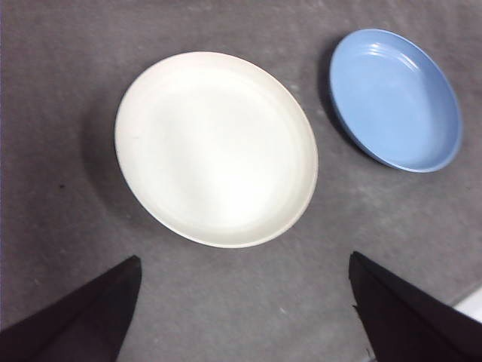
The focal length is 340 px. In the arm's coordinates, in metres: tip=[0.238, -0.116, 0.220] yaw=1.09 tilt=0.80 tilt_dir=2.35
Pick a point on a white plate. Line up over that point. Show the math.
White plate: pixel (216, 146)
Spot straight below the gripper: (181, 300)
Error right in the image ≈ 0.025 m
Error up in the image ≈ 0.149 m
Image right, in the arm's axes = (cos(yaw), sin(yaw)) = (cos(1.09), sin(1.09)) = (0.462, 0.887)
Image up, in the arm's axes = (-sin(yaw), cos(yaw)) = (-0.887, 0.462)
Move = error right * image right + error up * image up = 0.025 * (0.462, 0.887) + 0.149 * (-0.887, 0.462) = (-0.121, 0.091) m
New position = tip + move = (0.238, -0.116) + (-0.121, 0.091) = (0.117, -0.025) m
Length of the move = sqrt((-0.121)^2 + 0.091^2) = 0.151 m
Lined up already (within 0.02 m)? 0.151 >= 0.02, so no
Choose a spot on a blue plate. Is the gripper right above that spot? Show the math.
Blue plate: pixel (395, 101)
Spot straight below the gripper: (181, 300)
Error right in the image ≈ 0.268 m
Error up in the image ≈ 0.255 m
Image right, in the arm's axes = (cos(yaw), sin(yaw)) = (cos(1.09), sin(1.09)) = (0.462, 0.887)
Image up, in the arm's axes = (-sin(yaw), cos(yaw)) = (-0.887, 0.462)
Move = error right * image right + error up * image up = 0.268 * (0.462, 0.887) + 0.255 * (-0.887, 0.462) = (-0.102, 0.356) m
New position = tip + move = (0.238, -0.116) + (-0.102, 0.356) = (0.136, 0.240) m
Length of the move = sqrt((-0.102)^2 + 0.356^2) = 0.370 m
Lined up (within 0.02 m)? 0.370 >= 0.02, so no
